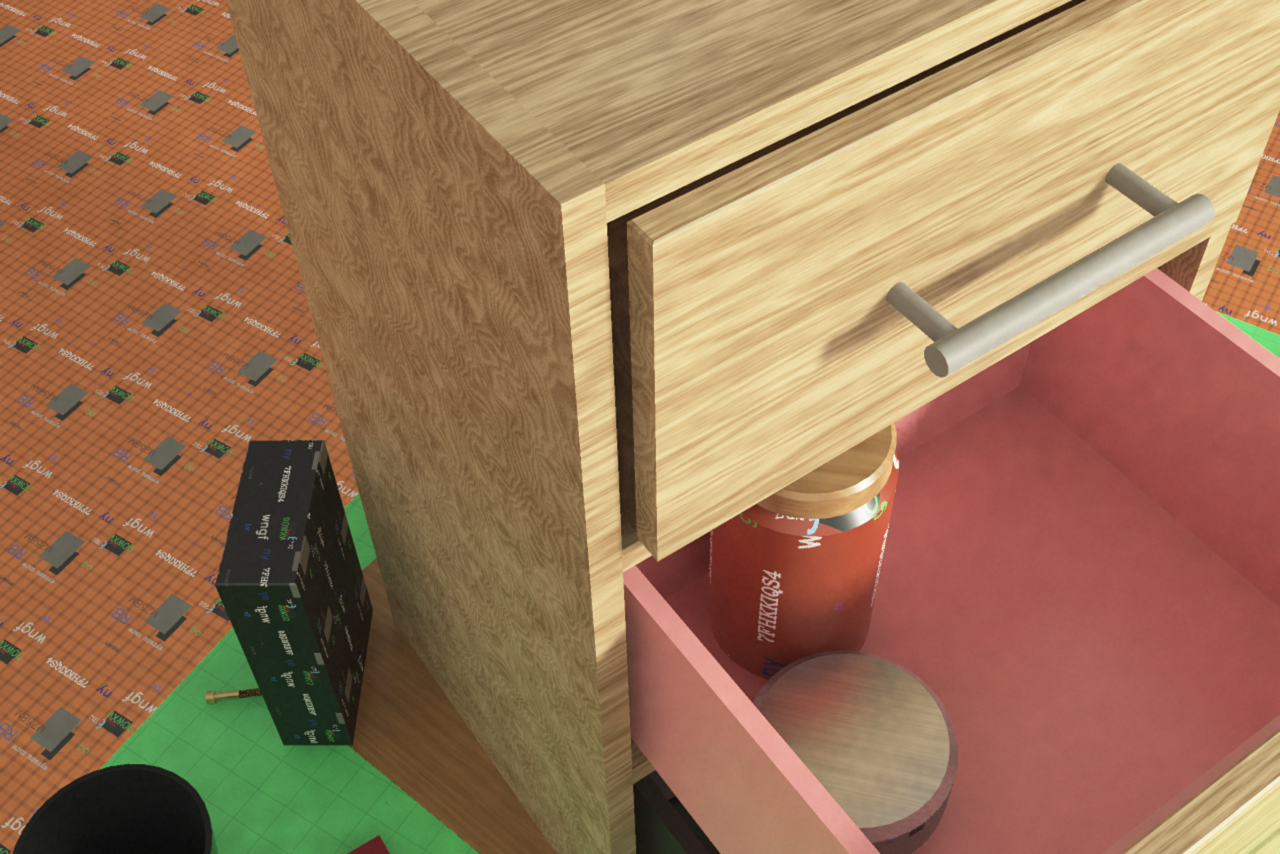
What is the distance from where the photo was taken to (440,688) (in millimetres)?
839

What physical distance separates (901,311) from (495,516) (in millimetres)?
183

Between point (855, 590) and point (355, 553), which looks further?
point (355, 553)

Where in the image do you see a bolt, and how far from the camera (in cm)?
[230,695], 83.5 cm

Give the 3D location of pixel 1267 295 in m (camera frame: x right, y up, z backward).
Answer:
(0.886, 0.186, -2.058)

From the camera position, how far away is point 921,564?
676 millimetres

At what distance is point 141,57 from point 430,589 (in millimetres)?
2016

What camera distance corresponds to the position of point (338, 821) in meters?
0.790

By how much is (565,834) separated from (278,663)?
0.561 ft

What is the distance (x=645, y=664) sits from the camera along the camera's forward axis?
0.558 metres

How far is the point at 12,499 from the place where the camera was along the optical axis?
186.2 cm

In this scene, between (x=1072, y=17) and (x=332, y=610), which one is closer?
(x=1072, y=17)

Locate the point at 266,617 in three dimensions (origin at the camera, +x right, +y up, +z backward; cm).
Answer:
(-18.3, -9.4, -71.6)

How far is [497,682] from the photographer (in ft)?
2.290

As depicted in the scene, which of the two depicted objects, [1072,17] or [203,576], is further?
[203,576]

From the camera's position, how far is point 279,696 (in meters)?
0.775

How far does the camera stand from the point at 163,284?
2112 mm

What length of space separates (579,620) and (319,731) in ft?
1.093
